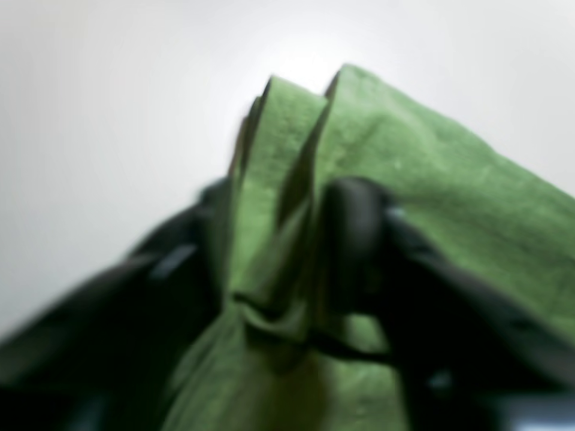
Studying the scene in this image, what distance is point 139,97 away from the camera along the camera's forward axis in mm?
113

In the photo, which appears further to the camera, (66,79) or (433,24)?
(433,24)

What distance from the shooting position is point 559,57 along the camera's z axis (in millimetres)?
183

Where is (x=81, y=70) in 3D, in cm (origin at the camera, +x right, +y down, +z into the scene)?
(-6.9, -4.9, 10.9)

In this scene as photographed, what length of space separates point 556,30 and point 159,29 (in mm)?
216

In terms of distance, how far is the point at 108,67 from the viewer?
0.368ft

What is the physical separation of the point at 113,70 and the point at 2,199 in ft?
0.178

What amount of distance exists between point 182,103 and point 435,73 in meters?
0.118

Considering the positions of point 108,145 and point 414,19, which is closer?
point 108,145

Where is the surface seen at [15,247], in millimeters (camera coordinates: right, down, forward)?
(-81, 10, 96)

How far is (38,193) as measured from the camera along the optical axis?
10.0 cm

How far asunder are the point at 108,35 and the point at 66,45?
0.014m

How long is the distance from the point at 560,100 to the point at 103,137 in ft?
0.738

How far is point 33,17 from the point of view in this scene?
0.109 meters

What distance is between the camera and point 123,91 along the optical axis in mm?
112

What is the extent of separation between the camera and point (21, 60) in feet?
0.344

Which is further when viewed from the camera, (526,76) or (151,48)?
(526,76)

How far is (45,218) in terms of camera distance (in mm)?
99

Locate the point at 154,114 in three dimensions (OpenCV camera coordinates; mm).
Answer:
(-47, -35, 114)

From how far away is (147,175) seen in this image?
0.109m

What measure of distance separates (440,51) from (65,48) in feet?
0.520
